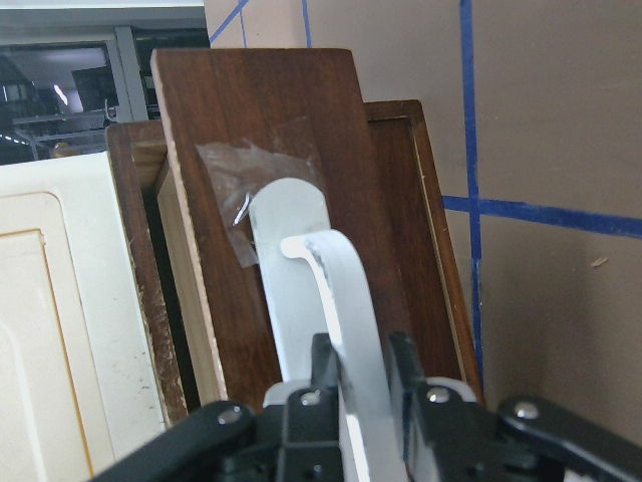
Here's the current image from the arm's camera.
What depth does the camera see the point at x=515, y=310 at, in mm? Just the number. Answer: 292
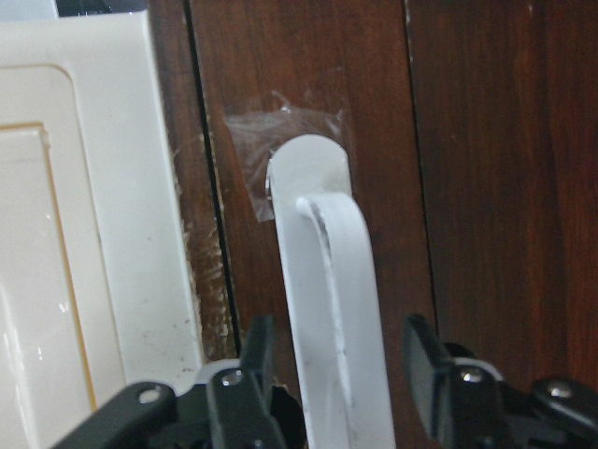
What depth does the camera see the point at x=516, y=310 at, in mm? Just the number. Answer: 191
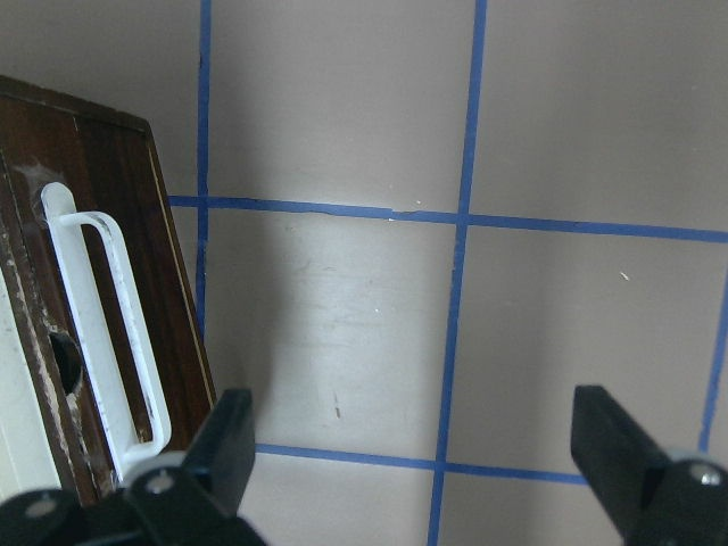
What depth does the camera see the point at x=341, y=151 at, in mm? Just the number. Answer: 478
